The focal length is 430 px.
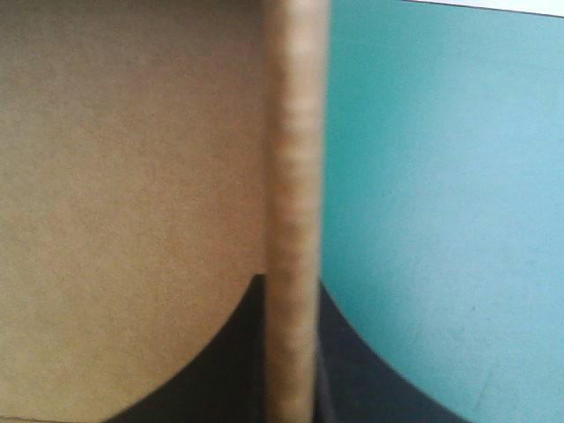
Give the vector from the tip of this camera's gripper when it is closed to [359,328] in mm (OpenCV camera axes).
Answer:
(53, 62, 177)

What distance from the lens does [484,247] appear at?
29.5cm

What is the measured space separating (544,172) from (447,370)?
0.150 meters

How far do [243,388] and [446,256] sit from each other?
10.28 inches

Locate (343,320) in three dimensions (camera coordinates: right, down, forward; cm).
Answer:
(1.3, 2.8, 9.4)

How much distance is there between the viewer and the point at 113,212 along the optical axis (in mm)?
156

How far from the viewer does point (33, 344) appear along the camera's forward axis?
17.2 cm

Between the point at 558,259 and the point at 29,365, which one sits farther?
the point at 558,259

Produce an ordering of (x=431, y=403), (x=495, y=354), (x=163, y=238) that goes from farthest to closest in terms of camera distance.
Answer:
1. (x=495, y=354)
2. (x=163, y=238)
3. (x=431, y=403)

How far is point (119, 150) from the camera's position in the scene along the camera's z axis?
15.1 cm

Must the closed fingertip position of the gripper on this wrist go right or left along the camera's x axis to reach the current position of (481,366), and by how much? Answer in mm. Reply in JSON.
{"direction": "right", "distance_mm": 122}

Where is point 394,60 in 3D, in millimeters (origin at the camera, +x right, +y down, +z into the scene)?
(97, -112, 374)

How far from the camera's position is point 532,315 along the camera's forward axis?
0.896ft

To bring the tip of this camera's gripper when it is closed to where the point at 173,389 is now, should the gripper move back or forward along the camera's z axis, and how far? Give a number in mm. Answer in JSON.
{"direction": "back", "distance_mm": 55}

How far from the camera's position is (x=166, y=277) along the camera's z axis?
16.0cm

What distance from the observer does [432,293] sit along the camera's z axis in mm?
294

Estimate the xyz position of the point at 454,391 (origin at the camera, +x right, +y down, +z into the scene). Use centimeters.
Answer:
(10.7, 12.4, 27.1)

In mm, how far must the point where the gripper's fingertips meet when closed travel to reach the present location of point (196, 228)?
48

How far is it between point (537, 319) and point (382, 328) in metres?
0.094

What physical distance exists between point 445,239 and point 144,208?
0.223 meters

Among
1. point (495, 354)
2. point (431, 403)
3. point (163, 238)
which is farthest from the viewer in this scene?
point (495, 354)

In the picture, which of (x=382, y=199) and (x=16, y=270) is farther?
(x=382, y=199)

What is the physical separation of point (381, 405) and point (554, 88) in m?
0.336

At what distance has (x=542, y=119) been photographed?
1.039 ft

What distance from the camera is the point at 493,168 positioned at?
31.3 centimetres

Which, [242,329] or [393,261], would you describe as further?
[393,261]

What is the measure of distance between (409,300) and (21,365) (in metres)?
0.226
